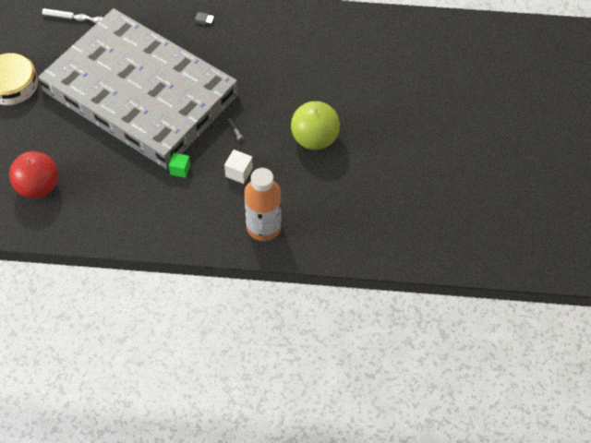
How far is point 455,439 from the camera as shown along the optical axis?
2190 mm

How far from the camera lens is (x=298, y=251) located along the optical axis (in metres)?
1.51

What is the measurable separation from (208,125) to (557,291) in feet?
1.94

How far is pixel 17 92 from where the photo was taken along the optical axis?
162.0 centimetres

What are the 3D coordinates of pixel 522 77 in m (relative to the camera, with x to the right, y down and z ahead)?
(0.372, -0.237, 1.682)

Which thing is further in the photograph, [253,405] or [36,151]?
[253,405]

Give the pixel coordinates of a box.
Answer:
(139, 87)

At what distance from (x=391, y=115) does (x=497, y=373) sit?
860mm

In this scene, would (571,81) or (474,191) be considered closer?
(474,191)

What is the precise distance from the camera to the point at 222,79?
1626 mm

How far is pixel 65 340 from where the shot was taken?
2304mm

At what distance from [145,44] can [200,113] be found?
17.0 cm

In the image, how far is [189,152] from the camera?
1.60 meters

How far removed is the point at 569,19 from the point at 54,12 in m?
0.87

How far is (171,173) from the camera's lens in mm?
1573

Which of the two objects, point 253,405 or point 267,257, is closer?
point 267,257

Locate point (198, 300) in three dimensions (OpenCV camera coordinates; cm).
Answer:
(-22.4, 18.1, 235.9)

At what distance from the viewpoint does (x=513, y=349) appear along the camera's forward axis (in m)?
2.30
